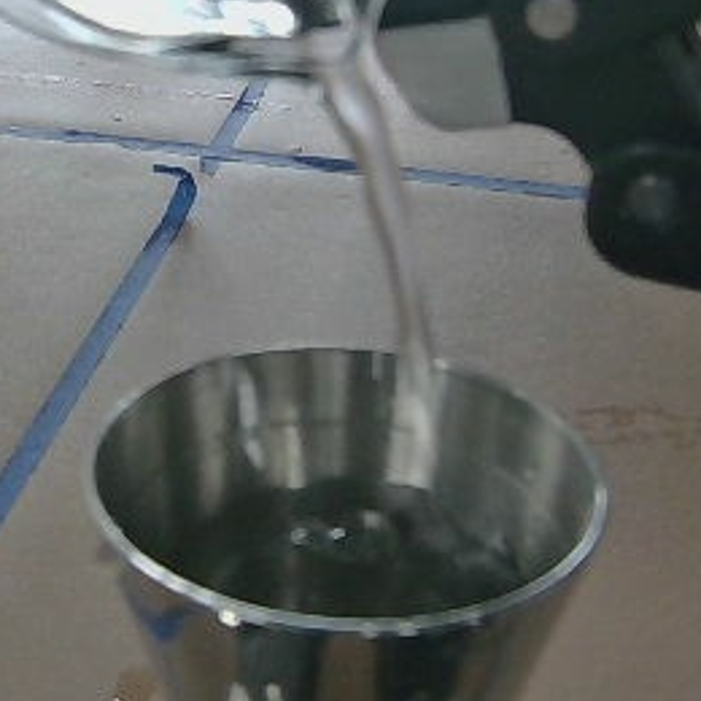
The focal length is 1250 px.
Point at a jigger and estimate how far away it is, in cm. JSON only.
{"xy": [349, 564], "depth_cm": 12.8}
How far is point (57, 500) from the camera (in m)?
0.395
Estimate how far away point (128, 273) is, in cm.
50.3
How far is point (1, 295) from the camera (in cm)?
49.3
